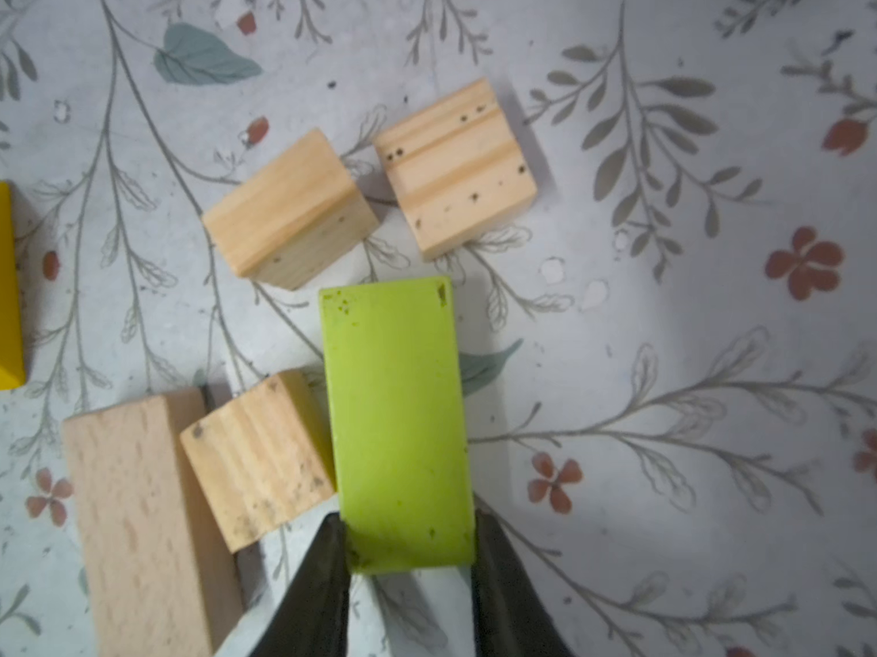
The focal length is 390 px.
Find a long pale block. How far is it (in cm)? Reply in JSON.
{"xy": [160, 564], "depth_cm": 9.2}
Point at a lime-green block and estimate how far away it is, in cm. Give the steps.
Position in the image: (390, 339)
Edge pixels: (332, 432), (464, 419)
Apparent span = sqrt((464 - 332)**2 + (432 - 419)**2) = 133 px
Real span ~ 2.9 cm
Depth = focal length * real span / apparent span = 390 * 2.9 / 133 = 8.5 cm
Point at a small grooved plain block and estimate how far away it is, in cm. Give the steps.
Position in the image: (452, 155)
Edge pixels: (427, 108), (485, 232)
Apparent span = sqrt((485 - 427)**2 + (232 - 108)**2) = 137 px
Real span ~ 3.0 cm
Depth = focal length * real span / apparent span = 390 * 3.0 / 137 = 8.5 cm
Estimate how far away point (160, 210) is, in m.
0.111
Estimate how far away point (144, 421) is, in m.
0.094
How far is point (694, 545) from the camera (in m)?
0.094
